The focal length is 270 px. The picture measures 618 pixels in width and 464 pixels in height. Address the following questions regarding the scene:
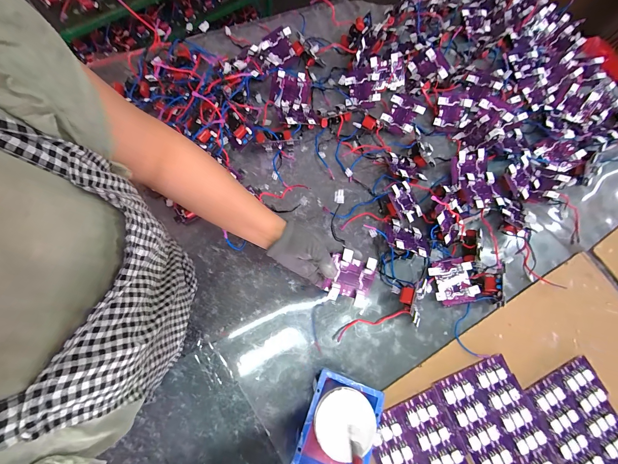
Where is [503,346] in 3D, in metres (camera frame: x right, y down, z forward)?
(0.404, 0.238, 0.554)

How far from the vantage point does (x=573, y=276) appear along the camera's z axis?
1.987 ft

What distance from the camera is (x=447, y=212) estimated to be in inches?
23.28

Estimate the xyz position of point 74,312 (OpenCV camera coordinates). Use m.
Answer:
(-0.175, 0.060, 0.199)

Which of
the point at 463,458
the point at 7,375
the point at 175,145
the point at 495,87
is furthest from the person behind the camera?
the point at 495,87

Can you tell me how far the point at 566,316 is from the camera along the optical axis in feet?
1.90

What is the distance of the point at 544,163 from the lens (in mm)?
673

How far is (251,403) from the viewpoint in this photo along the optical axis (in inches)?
19.94

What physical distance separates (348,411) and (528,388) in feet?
1.27

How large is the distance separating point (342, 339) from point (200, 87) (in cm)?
61.4

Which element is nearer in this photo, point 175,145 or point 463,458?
point 175,145

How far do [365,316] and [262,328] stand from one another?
0.22 m

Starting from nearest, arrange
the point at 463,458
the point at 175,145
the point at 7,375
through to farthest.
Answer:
the point at 7,375 → the point at 175,145 → the point at 463,458

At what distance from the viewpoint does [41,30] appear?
18.6 centimetres

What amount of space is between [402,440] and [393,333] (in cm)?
18.3

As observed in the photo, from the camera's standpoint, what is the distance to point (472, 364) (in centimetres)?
53.8

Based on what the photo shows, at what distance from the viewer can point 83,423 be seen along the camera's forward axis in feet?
0.67

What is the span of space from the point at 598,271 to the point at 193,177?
875 mm

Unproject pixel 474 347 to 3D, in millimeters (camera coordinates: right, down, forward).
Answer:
(344, 239, 555)

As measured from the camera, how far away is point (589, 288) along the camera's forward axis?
23.63 inches

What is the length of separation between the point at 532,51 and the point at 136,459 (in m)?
1.31

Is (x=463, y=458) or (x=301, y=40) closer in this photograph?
(x=463, y=458)

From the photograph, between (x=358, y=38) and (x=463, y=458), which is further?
(x=358, y=38)
